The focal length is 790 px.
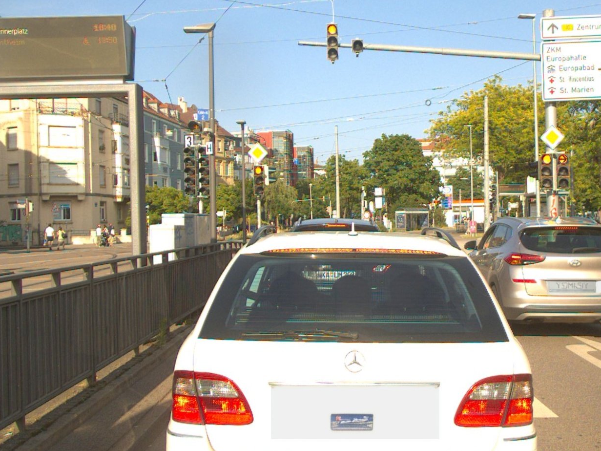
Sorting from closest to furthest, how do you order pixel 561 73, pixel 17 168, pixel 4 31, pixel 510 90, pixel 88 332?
pixel 88 332 → pixel 4 31 → pixel 561 73 → pixel 510 90 → pixel 17 168

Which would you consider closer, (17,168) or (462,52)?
(462,52)

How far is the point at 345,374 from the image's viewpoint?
326 centimetres

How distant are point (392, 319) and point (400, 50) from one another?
16298 millimetres

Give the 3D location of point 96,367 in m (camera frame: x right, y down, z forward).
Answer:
(-1.63, 1.08, 6.46)

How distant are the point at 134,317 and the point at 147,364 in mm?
457

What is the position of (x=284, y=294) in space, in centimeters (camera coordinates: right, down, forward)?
(-7, 29, 344)

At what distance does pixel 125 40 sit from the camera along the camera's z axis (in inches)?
334

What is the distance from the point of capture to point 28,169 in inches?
2963

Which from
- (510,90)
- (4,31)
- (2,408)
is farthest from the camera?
(510,90)

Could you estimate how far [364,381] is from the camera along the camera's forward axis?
326cm

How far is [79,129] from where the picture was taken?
76.0 meters

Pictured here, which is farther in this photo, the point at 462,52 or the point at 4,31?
the point at 462,52

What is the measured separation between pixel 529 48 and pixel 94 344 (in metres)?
15.1

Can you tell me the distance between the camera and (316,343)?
131 inches

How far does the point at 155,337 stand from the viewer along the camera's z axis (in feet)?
28.1

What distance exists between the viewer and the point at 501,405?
3.29 metres

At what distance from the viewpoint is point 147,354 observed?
26.5ft

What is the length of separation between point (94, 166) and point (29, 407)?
75531 millimetres

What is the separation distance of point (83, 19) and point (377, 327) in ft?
20.8

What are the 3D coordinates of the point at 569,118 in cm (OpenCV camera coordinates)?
(1750, -666, 5029)

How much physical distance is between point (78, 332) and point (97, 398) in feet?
1.65

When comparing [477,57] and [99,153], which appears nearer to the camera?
[477,57]
